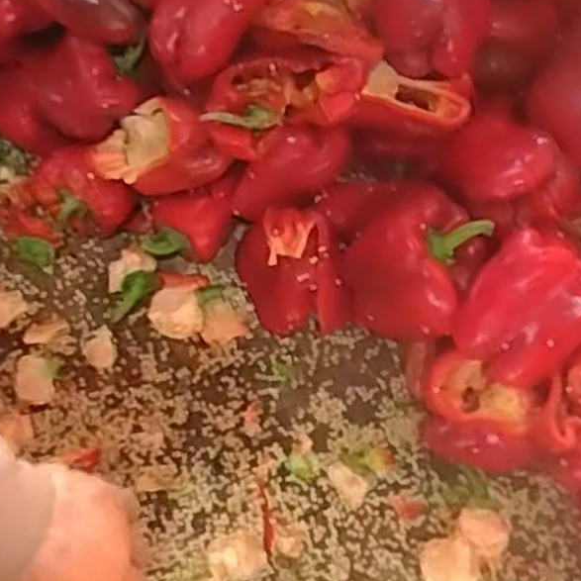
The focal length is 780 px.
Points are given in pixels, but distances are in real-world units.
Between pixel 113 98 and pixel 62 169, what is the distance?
78 millimetres

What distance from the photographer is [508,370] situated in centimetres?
59.5

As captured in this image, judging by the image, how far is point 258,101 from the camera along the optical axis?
57.7 cm

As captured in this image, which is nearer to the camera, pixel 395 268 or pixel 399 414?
pixel 395 268

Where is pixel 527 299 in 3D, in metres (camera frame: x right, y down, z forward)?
(0.174, 0.006, 0.571)

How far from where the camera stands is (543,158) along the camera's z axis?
1.971ft

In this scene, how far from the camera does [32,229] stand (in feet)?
2.26

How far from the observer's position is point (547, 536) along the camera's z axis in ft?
2.04

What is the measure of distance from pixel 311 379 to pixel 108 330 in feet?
0.59

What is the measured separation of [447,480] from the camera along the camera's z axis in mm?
641

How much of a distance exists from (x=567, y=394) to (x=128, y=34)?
17.24 inches

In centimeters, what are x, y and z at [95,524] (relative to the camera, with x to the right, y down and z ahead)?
(-9.5, 11.3, 39.8)

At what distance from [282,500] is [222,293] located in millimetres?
180

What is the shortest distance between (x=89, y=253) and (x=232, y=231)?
12.9 centimetres

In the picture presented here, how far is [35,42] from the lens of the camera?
651 millimetres

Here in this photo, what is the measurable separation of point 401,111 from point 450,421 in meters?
0.24

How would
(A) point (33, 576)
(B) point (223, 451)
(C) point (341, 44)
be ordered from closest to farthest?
(A) point (33, 576), (C) point (341, 44), (B) point (223, 451)

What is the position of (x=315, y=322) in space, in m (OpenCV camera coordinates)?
(0.022, 0.026, 0.674)

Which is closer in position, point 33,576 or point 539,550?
point 33,576

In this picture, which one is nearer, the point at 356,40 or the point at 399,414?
the point at 356,40

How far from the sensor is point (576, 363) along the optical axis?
0.60 m

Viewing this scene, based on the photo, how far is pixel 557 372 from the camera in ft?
1.95

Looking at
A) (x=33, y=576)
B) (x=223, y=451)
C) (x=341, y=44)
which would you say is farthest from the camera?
(x=223, y=451)
